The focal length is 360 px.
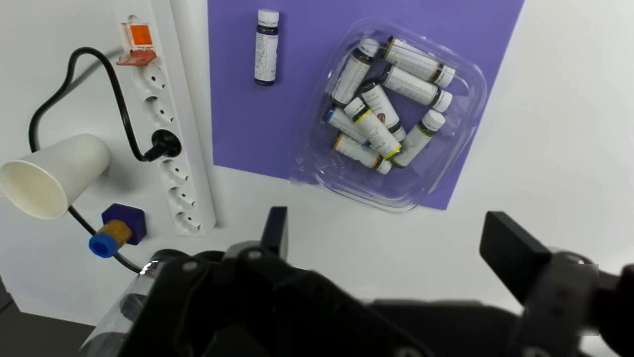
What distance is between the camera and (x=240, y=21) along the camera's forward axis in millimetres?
412

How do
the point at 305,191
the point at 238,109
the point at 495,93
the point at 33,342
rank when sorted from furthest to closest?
the point at 33,342
the point at 305,191
the point at 238,109
the point at 495,93

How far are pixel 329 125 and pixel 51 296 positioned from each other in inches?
27.98

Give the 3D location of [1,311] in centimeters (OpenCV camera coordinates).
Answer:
(-71.4, 29.3, 81.7)

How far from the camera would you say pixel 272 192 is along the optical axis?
1.739 feet

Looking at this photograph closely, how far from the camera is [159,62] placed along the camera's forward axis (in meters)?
0.415

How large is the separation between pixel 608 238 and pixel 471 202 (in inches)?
7.37

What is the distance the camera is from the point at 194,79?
457mm

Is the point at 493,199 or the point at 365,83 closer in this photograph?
the point at 365,83

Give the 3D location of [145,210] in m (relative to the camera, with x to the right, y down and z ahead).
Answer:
(-0.281, 0.048, 0.587)

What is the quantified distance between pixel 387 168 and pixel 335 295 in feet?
1.233

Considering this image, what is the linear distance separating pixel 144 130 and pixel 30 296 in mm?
570

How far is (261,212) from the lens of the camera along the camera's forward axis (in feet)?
1.816

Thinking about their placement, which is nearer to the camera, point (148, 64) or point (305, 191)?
point (148, 64)

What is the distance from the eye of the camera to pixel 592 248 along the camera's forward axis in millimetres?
497

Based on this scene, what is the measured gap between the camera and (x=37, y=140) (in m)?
0.545

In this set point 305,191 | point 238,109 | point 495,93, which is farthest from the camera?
point 305,191

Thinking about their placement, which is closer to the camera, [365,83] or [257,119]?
[365,83]

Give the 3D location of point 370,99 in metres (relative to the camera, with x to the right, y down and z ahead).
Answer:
(0.057, -0.091, 0.409)

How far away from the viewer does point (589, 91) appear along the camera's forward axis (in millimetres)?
396

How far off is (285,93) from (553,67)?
0.977 feet

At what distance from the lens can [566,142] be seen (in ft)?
1.404

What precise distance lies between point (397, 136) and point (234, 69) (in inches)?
8.37
